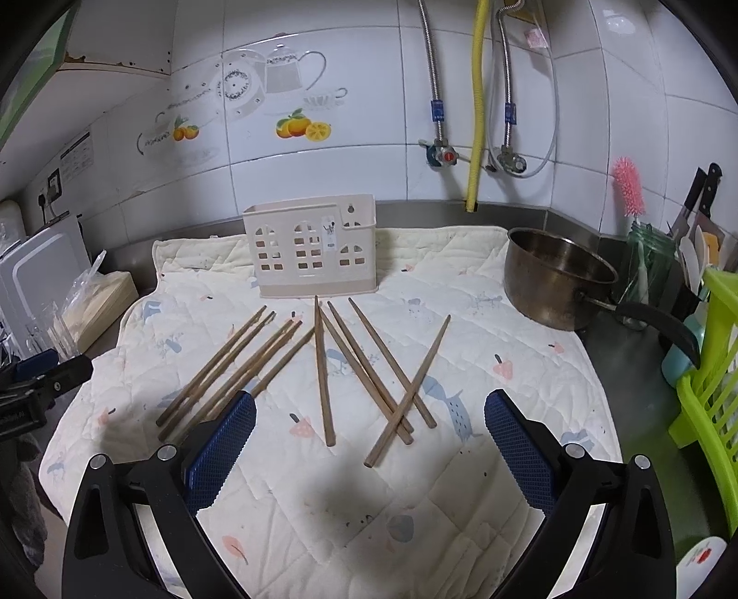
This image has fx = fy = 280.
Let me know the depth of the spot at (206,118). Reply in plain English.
380 mm.

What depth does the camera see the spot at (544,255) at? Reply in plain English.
That's 424 mm.

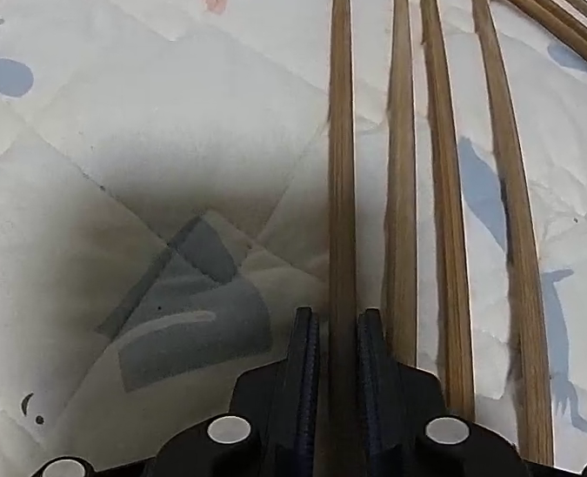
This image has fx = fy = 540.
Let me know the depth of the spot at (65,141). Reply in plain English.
147 mm.

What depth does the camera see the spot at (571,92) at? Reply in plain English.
That's 198 mm.

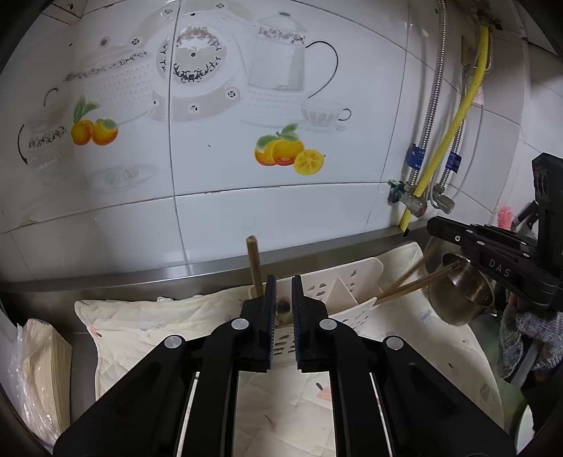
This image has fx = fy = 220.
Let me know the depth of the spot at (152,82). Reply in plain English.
153 mm.

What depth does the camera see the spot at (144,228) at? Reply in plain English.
That's 238 mm.

